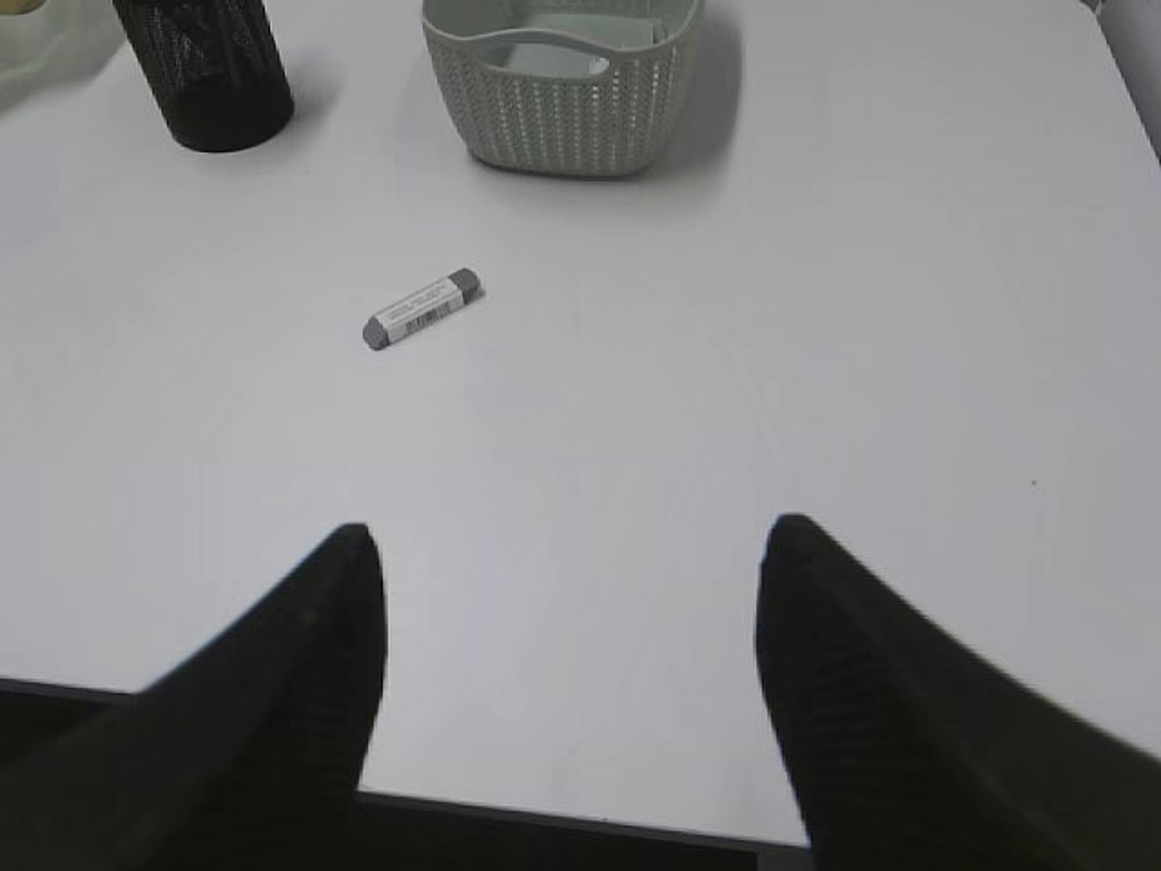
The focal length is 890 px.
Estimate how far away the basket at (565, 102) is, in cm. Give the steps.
Real size ≈ 13.5 cm
Edges: (441, 89), (688, 89)
Size in pixels = 688 - 441 = 247 px
Distance from the camera = focal length * real size / size in pixels = 890 * 13.5 / 247 = 48.6 cm
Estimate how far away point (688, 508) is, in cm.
37.9
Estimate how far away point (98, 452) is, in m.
0.41
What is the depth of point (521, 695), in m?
0.33
